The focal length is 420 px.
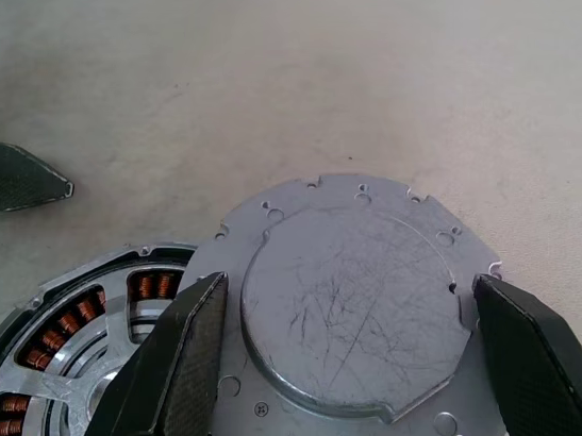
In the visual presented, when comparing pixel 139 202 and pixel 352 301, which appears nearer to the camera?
pixel 352 301

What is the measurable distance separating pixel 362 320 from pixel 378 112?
12.1 centimetres

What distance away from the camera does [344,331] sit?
94 millimetres

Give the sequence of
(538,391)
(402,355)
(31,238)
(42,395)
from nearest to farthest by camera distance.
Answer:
(538,391) < (402,355) < (42,395) < (31,238)

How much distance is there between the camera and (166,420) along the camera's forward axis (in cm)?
6.2

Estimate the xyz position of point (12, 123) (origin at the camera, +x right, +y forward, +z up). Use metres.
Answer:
(-0.137, 0.209, 0.046)

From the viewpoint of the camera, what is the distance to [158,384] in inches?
2.60

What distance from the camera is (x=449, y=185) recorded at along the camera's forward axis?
0.542 feet

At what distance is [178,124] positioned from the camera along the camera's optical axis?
19.9 centimetres

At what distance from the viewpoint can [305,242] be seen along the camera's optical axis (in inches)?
4.25

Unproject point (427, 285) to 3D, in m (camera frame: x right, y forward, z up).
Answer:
(0.033, 0.100, -0.016)

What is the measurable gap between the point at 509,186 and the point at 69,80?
219mm

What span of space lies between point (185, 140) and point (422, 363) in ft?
0.477

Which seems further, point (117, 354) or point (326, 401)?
point (117, 354)

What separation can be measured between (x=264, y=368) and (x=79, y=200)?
0.422ft

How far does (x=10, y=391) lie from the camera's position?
0.372 ft

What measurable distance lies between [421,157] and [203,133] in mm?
98

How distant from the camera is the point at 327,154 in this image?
0.180 meters

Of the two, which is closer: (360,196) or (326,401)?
(326,401)

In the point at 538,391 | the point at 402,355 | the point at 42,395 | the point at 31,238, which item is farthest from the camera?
the point at 31,238

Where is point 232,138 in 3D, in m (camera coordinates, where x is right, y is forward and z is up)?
(-0.026, 0.190, 0.036)

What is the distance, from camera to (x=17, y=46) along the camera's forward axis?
242 mm
